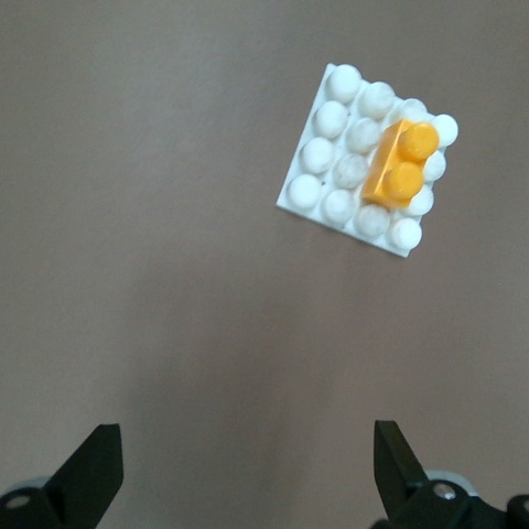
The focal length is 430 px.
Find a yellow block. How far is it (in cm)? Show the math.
Position in the image: (395, 179)
Endpoints: (385, 206), (416, 122)
Size in pixels = √((416 - 385)² + (206 - 122)²) = 90 px
Real size ≈ 6.7 cm
Distance = focal length · real size / size in pixels = 430 · 6.7 / 90 = 32.0 cm
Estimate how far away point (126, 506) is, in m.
0.344
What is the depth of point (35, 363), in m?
0.324
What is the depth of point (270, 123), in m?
0.354
